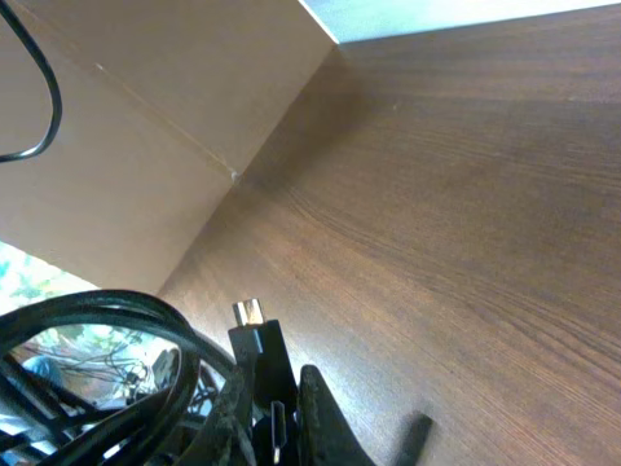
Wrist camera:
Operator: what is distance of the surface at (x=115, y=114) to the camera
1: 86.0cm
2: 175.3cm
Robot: 1
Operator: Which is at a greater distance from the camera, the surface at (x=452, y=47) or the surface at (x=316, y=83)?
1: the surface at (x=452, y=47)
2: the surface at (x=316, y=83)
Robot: 2
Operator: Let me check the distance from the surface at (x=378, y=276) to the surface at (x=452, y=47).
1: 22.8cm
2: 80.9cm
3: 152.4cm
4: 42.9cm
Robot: 4
